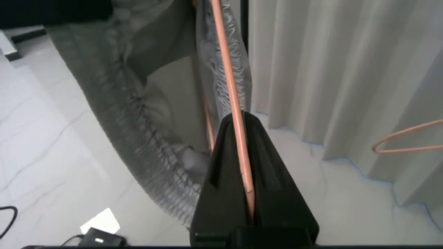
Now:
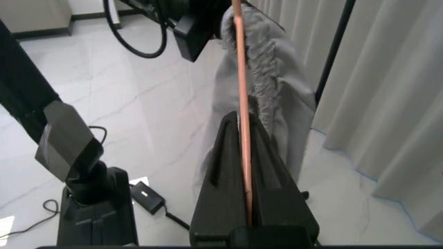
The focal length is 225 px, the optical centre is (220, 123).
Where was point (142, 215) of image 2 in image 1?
out of view
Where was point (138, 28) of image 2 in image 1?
[45, 52]
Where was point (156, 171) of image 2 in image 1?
[107, 209]
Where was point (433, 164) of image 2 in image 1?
[362, 116]
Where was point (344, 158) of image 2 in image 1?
[290, 132]
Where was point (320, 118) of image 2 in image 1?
[259, 100]
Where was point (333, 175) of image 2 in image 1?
[285, 151]
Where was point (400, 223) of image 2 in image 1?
[351, 176]
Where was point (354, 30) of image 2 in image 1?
[263, 10]
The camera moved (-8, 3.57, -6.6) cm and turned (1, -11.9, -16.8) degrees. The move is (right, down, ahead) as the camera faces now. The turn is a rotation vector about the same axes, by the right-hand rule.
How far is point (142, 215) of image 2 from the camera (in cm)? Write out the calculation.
Same point in image 1: out of view, so can't triangulate
Depth ≈ 119.1 cm
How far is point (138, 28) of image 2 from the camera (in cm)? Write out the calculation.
Same point in image 1: (45, 52)
Lens distortion: small
Corrected for the turn = (45, 52) rotated by (-1, 11.9, 16.8) degrees = (133, 28)
Parallax in x = 133 - 138 = -5 px, too small to triangulate
Depth ≈ 335.4 cm
